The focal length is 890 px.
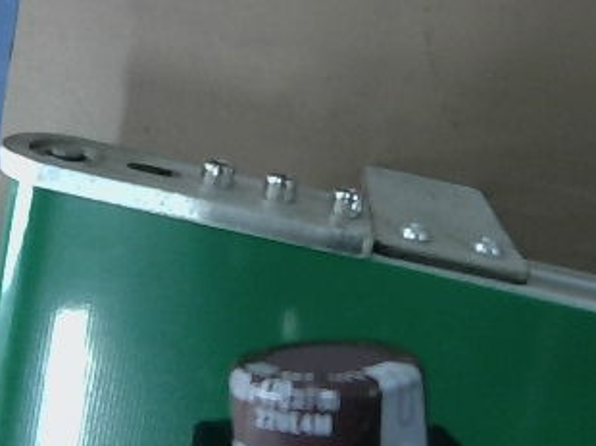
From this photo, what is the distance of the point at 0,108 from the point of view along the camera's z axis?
0.254 m

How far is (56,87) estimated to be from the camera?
0.251 meters

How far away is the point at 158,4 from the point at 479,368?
12.9 centimetres

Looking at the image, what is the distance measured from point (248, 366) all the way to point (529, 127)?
138 millimetres

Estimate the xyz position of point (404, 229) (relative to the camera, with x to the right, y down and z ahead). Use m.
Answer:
(0.023, 0.001, 0.197)

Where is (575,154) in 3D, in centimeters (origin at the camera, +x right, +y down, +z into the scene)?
(7.8, -1.9, 25.2)

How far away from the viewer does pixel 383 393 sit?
0.137 meters

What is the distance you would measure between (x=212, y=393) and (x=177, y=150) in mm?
81

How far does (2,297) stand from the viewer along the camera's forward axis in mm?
197

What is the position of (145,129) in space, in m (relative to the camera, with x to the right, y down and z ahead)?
(-0.044, -0.027, 0.254)

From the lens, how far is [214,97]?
250 millimetres

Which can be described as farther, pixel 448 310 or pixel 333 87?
pixel 333 87

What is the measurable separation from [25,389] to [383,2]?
0.136 metres

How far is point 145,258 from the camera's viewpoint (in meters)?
0.192

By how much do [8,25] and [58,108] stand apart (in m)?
0.027

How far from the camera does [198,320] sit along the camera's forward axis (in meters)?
0.196

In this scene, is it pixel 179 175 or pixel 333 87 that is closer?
pixel 179 175

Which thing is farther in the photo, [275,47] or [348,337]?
[275,47]

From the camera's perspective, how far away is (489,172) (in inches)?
9.99

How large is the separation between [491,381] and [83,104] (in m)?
0.135

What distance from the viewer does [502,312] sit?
194 mm
